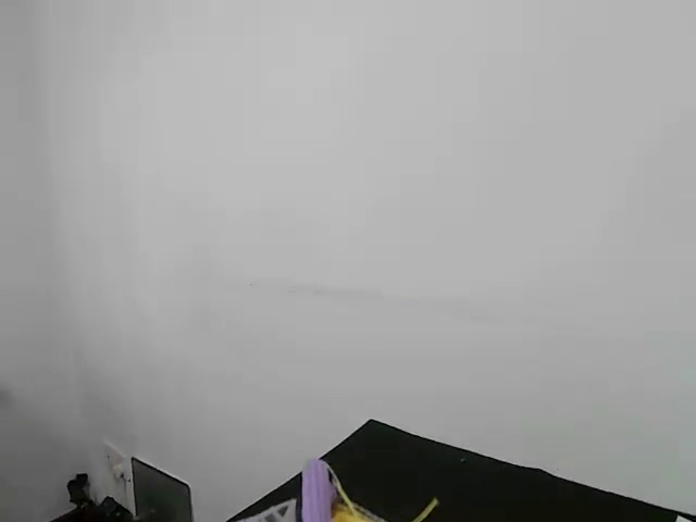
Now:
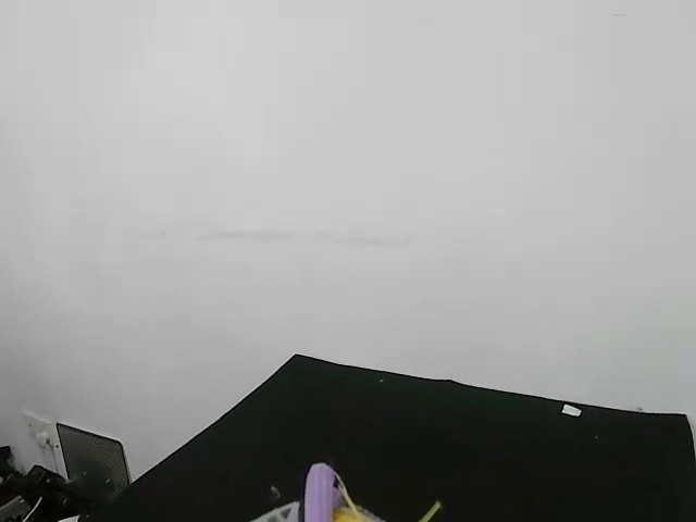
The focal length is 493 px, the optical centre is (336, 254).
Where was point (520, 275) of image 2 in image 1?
[620, 408]
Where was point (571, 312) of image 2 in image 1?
[674, 459]
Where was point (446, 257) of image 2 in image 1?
[537, 373]
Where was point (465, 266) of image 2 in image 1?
[558, 387]
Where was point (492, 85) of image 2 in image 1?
[608, 206]
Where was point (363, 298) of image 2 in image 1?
[440, 398]
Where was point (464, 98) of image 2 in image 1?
[577, 215]
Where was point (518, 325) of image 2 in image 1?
[611, 462]
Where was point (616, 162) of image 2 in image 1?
out of view
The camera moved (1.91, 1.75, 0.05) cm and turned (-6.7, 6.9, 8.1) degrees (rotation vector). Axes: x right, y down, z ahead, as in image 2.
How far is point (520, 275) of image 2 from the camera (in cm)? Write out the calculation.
Match in image 1: (620, 408)
Lens distortion: small
Corrected for the turn = (620, 408) rotated by (6.7, -6.9, -8.1) degrees = (553, 306)
Shift in x = 553 - 520 = 33 px
Pixels from centre = 553 - 336 = 217 px
Depth = (focal length * move right - pixels from centre * move ahead) / shift = (493 * 1.91 - 217 * 0.05) / 33 = (941.63 - 10.85) / 33 = 930.78 / 33 = 28.2 cm
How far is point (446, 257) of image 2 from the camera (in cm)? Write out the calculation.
Match in image 1: (537, 373)
Lens distortion: small
Corrected for the turn = (537, 373) rotated by (6.7, -6.9, -8.1) degrees = (478, 286)
Shift in x = 478 - 446 = 32 px
Pixels from centre = 478 - 336 = 142 px
Depth = (focal length * move right - pixels from centre * move ahead) / shift = (493 * 1.91 - 142 * 0.05) / 32 = (941.63 - 7.1) / 32 = 934.53 / 32 = 29.2 cm
